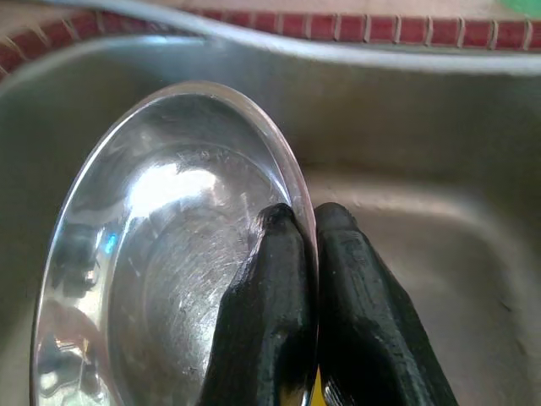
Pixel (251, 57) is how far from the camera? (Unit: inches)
9.2
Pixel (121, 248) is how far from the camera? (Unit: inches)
6.7
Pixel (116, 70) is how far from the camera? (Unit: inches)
10.1
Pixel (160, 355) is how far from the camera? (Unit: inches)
5.9
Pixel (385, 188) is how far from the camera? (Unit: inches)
12.1
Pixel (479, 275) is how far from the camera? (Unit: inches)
11.0
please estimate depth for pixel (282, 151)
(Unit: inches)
3.7
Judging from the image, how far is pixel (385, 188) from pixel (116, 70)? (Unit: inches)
9.6
